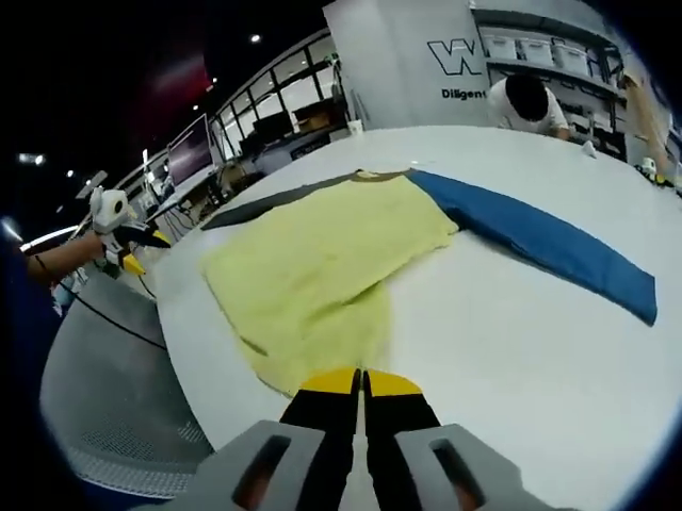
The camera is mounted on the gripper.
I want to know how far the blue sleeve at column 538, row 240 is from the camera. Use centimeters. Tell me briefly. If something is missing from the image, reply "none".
The camera is separated from the blue sleeve at column 538, row 240 by 18.3 cm.
